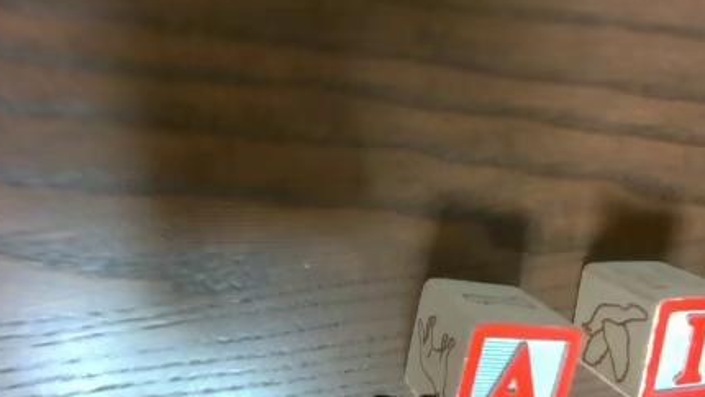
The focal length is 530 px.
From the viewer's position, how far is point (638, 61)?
0.142 metres

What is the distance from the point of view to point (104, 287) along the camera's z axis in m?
0.120

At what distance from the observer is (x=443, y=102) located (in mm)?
131

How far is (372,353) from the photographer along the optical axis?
5.47 inches

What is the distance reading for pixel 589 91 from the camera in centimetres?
14.0

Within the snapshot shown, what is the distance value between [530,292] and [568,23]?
73 millimetres

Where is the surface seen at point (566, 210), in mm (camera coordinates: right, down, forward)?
(60, 3, 145)

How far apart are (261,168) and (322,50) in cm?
3.0

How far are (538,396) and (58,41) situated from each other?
126mm

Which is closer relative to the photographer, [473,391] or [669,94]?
[473,391]

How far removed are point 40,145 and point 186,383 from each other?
0.061m

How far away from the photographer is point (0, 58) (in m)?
0.109

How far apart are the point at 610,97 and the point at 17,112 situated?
14.0 centimetres

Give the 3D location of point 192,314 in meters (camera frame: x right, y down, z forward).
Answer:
(-0.037, 0.027, 0.126)

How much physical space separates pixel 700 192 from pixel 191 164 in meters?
0.147

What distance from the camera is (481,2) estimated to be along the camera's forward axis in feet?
0.422

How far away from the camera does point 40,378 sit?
121 mm

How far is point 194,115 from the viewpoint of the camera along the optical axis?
11.8 cm

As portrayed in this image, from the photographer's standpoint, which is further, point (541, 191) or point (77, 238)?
point (541, 191)

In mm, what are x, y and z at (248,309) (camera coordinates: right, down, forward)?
(-25, 27, 129)

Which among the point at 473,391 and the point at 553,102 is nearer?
the point at 473,391
